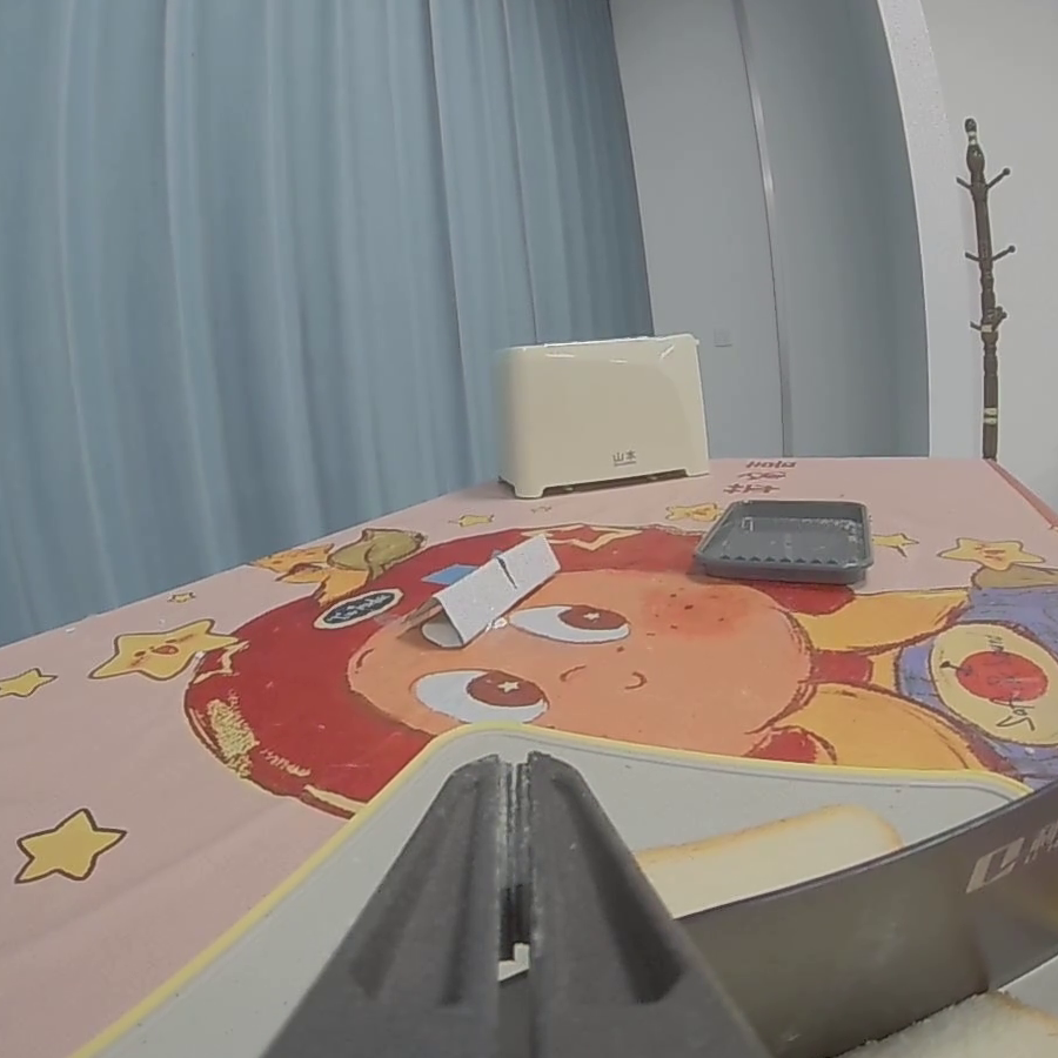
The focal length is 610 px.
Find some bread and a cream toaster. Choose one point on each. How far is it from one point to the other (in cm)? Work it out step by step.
Bread: pixel (782, 852), depth ≈ 12.2 cm
Cream toaster: pixel (586, 414), depth ≈ 64.5 cm
Gap in the image plane ≈ 14.4 cm
Depth gap = 64.5 − 12.2 = 52.3 cm
Straight-line distance = √(gap in the image plane² + depth gap²) = √(14.4² + 52.3²) = 54.2 cm
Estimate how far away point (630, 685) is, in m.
0.24
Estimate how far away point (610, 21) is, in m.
2.66
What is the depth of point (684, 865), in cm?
12.5
